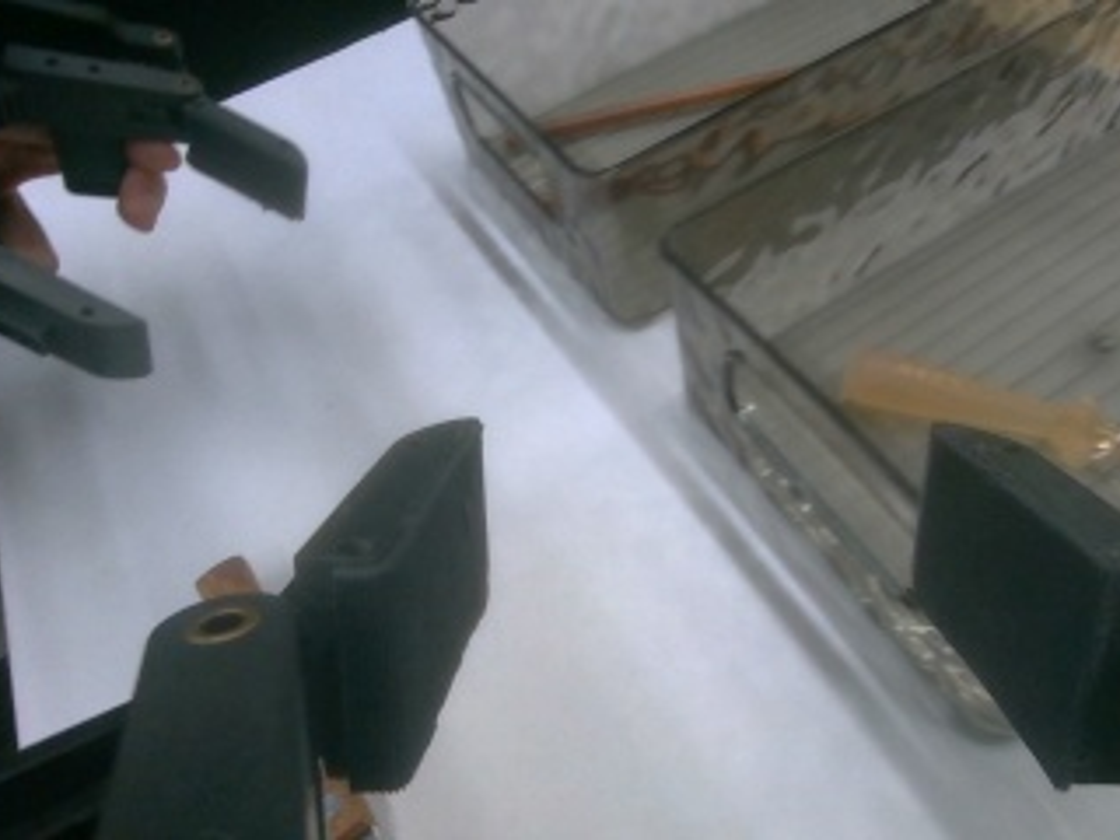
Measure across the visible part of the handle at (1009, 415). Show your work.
Real size: about 8.7 cm
Endpoints: (845, 376), (1110, 440)
Apparent size = sqrt((1110 - 845)^2 + (440 - 376)^2) = 273 px
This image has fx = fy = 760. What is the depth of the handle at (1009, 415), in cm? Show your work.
Depth = focal length * real size / apparent size = 760 * 8.7 / 273 = 24.2 cm
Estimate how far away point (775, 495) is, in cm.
24.4
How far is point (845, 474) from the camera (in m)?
0.197
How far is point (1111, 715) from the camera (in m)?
0.070
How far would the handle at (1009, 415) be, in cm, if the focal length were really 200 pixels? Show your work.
Depth = focal length * real size / apparent size = 200 * 8.7 / 273 = 6.4 cm
